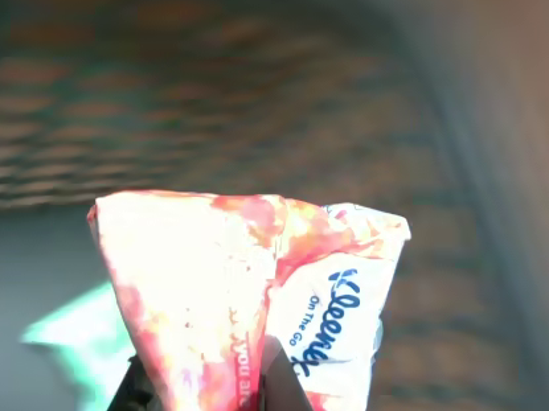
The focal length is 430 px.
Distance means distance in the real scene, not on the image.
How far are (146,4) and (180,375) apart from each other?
0.437 ft

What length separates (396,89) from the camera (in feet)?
0.78

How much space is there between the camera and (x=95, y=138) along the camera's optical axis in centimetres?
22.7

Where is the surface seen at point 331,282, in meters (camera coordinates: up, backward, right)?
(-0.017, -0.097, 0.012)

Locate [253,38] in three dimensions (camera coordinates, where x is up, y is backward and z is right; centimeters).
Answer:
(7.6, -19.7, -1.0)

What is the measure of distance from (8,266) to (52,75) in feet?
0.55

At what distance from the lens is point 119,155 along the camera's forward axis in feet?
0.84

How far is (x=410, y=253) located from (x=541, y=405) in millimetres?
92

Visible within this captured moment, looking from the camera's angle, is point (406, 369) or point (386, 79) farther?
point (406, 369)

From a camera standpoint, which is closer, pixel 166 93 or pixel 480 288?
pixel 166 93

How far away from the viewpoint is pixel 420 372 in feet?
0.83

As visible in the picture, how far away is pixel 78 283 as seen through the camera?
302 millimetres

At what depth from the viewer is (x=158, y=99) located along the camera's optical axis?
0.21m

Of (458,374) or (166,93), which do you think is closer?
(166,93)

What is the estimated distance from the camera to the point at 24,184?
24.5cm

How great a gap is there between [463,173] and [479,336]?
0.278 feet

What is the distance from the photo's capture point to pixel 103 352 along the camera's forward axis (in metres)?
0.29
